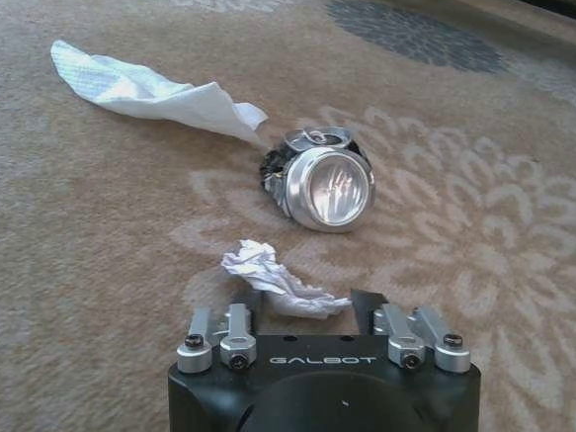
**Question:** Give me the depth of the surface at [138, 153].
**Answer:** 29.4 centimetres

